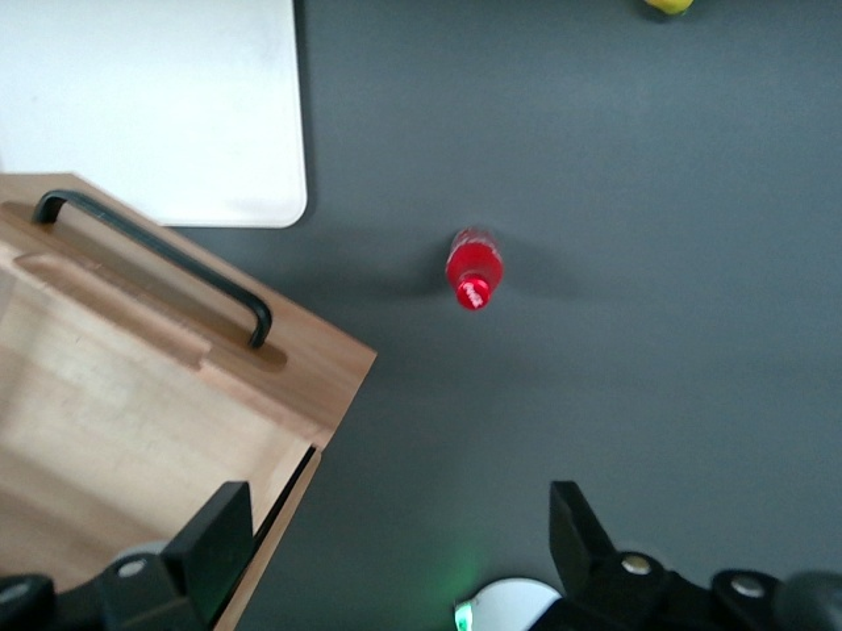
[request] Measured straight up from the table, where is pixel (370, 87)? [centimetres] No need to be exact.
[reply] 0 cm.
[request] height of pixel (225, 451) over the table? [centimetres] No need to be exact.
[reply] 23 cm.
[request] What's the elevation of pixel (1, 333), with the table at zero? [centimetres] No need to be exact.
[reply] 23 cm.
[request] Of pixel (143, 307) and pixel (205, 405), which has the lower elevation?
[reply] Pixel (205, 405).
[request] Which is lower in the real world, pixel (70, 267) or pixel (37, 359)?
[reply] Pixel (37, 359).
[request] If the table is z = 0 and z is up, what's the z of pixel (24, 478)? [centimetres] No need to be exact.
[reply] 23 cm.
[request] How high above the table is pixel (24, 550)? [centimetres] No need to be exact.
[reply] 24 cm.
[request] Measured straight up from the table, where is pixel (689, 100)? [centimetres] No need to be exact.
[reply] 0 cm.
